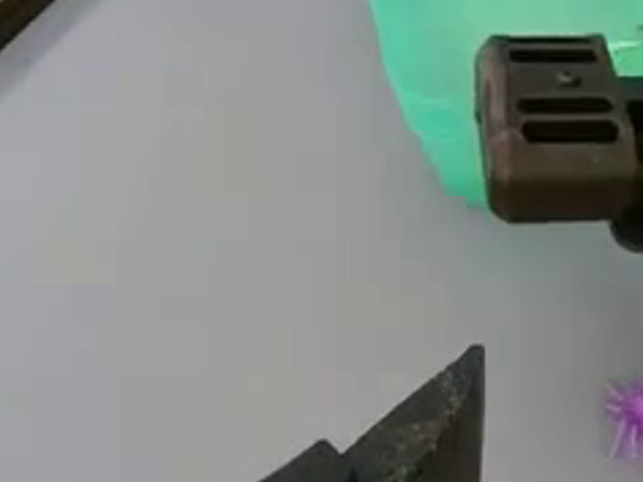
The z-distance from the camera to the spot at pixel (390, 211) is 34 centimetres.
In camera coordinates, the spot at pixel (339, 415) has a depth of 30 centimetres.
As the crow flies, the spot at pixel (453, 303) to the spot at pixel (625, 447) is 8 centimetres.
